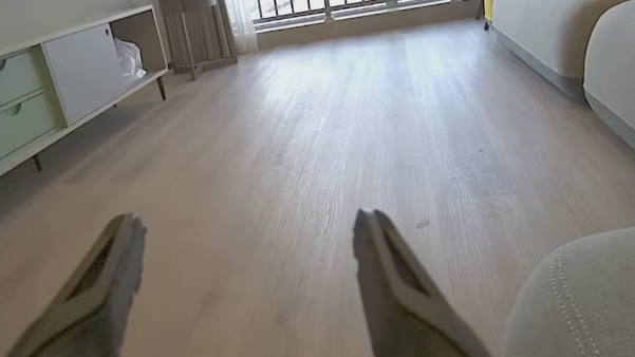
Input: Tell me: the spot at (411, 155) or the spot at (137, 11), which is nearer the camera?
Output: the spot at (411, 155)
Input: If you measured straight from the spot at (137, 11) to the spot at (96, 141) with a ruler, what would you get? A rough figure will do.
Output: approx. 0.6 meters
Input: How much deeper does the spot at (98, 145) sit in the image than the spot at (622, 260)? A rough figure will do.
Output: approx. 1.6 meters
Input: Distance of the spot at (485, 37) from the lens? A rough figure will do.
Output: approx. 2.7 meters
